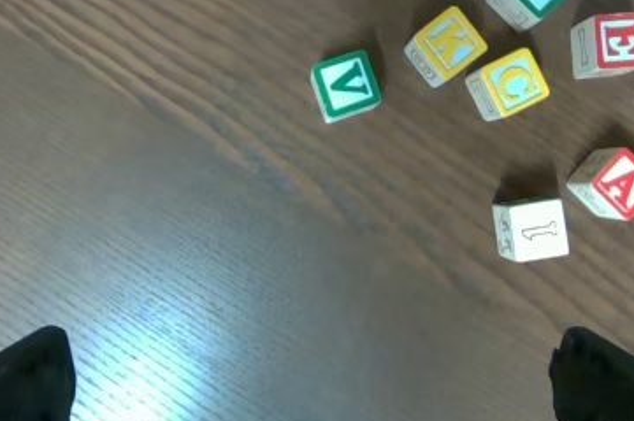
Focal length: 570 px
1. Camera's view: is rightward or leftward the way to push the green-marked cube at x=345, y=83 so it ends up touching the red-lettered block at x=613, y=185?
rightward
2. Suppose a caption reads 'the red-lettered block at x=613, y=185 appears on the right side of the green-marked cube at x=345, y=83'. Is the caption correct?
yes
